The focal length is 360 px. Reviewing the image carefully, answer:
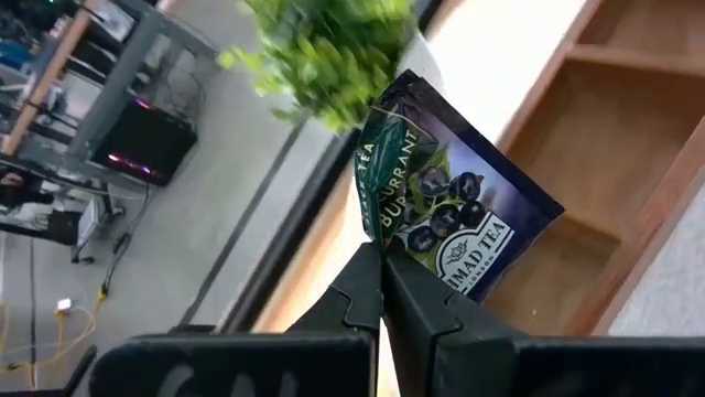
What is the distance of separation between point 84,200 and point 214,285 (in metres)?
2.027

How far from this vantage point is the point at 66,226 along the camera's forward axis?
292.4 cm

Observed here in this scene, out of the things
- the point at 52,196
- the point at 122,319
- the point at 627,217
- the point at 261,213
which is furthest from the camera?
the point at 52,196

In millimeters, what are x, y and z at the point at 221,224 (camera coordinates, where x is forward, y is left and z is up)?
(1996, 747, -130)

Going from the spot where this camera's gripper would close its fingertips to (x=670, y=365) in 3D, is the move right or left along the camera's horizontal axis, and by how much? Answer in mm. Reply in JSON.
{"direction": "right", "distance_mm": 22}

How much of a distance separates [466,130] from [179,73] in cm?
319.9

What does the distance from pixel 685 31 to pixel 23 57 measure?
10.579 ft

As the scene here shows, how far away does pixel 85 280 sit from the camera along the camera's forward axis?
286.5 centimetres

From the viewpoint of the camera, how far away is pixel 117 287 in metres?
2.527

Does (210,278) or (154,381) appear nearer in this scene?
(154,381)

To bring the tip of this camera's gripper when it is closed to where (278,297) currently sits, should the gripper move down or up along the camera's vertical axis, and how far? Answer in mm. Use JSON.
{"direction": "down", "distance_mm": 67}

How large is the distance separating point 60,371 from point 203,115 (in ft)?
6.920

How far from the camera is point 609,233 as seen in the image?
0.149 metres

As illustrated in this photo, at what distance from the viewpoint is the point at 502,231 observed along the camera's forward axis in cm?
10.9

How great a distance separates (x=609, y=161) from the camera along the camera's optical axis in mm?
193

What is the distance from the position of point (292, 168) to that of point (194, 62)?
66.48 inches

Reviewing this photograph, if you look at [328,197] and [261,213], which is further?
[261,213]

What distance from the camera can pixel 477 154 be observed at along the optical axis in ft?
0.349

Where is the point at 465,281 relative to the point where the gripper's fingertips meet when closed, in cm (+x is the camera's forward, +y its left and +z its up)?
(0.0, -2.4, -0.6)

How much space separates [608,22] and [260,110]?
6.958ft

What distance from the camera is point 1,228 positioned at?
111.46 inches

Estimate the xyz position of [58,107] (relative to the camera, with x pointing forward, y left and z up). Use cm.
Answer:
(297.5, 250.0, 78.9)

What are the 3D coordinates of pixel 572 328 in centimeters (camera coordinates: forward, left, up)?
(14.3, -8.8, -5.1)

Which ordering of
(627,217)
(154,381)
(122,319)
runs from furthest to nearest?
(122,319) → (627,217) → (154,381)

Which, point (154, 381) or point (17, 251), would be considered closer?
point (154, 381)

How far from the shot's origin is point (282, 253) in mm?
320

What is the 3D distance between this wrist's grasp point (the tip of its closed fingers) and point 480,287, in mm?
30
